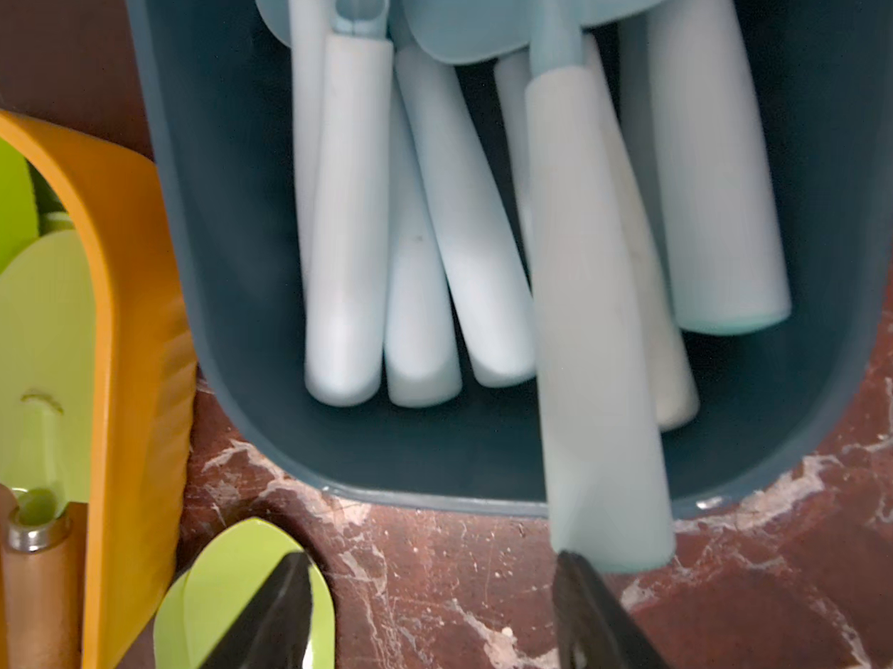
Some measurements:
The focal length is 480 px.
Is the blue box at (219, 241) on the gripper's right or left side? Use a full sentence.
To grasp the blue box at (219, 241), the jaws have to slide left.
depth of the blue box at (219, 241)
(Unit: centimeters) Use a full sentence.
The distance between the lens and the blue box at (219, 241) is 14.6cm.
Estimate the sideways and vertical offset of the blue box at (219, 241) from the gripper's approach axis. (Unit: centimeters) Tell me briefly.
You'd move 6.6cm left and 3.7cm up.
